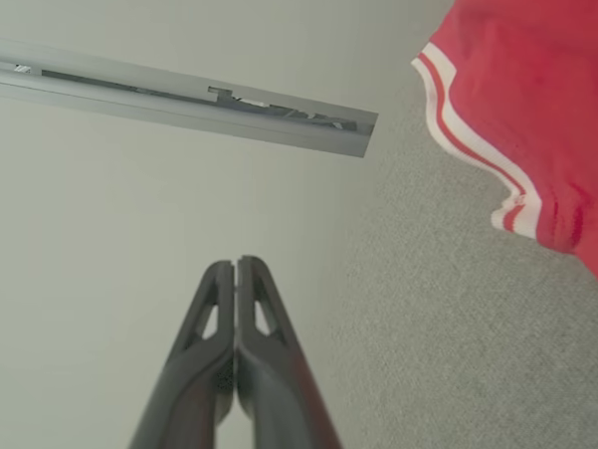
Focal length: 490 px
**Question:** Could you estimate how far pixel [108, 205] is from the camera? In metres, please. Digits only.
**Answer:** 0.752

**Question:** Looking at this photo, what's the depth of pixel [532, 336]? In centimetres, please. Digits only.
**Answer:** 21.4

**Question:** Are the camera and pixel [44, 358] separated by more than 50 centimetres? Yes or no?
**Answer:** yes

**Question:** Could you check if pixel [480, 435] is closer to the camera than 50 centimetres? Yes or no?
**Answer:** yes

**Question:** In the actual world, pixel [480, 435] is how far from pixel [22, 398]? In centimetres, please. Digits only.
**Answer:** 93.4

